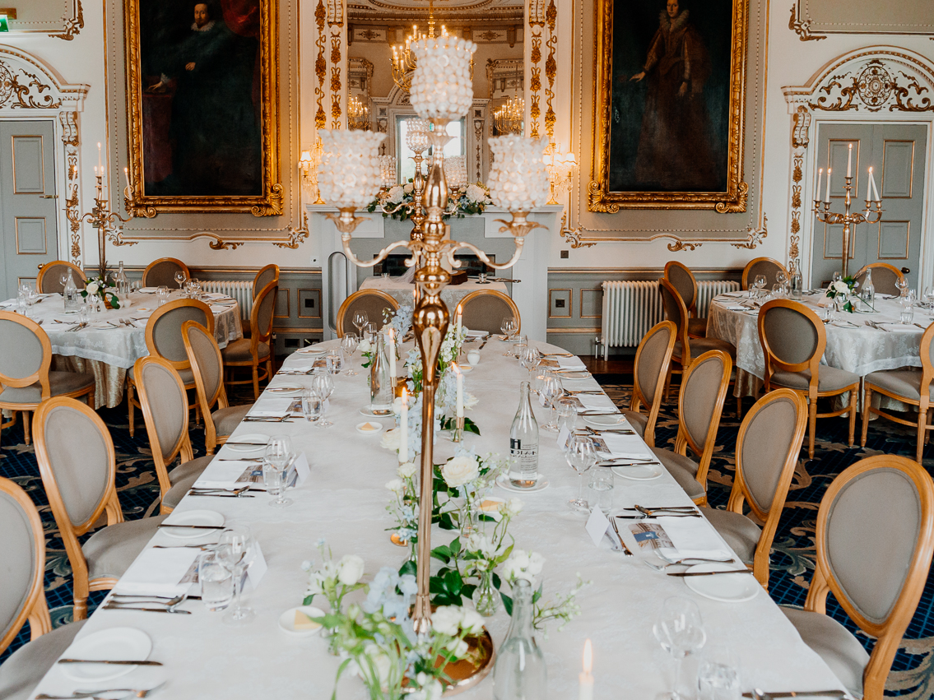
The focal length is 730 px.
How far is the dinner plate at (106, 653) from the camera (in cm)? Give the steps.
Opposite edges: (57, 665), (151, 642)
Physical size ≈ 19.5 cm
Apparent size = √((151 - 57)² + (665 - 642)²) = 97 px
Depth = focal length × physical size / apparent size = 730 × 19.5 / 97 = 146.8 cm
